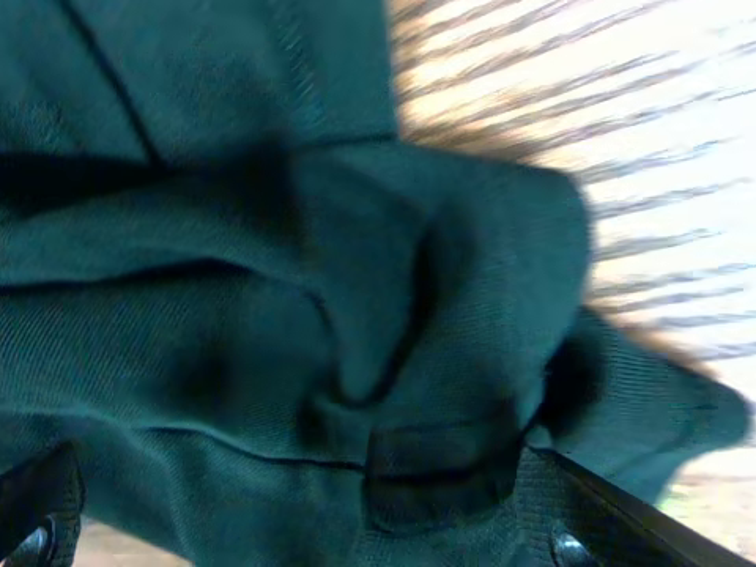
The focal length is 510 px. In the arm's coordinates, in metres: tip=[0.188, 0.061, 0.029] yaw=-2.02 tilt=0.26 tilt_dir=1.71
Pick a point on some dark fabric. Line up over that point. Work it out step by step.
Dark fabric: pixel (151, 268)
Spot straight below the gripper: (331, 387)
Gap right in the image ≈ -0.039 m
Gap up in the image ≈ 0.024 m
Image right, in the arm's axes = (cos(yaw), sin(yaw)) = (cos(-2.02), sin(-2.02)) = (-0.434, -0.901)
Image up, in the arm's axes = (-sin(yaw), cos(yaw)) = (0.901, -0.434)
Move = gap right × image right + gap up × image up = -0.039 × (-0.434, -0.901) + 0.024 × (0.901, -0.434) = (0.039, 0.025) m
New position = tip + move = (0.188, 0.061) + (0.039, 0.025) = (0.227, 0.086) m
Distance to move = √(0.039² + 0.025²) = 0.046 m
Lined up already (within 0.02 m)? 0.046 ≥ 0.02, so no
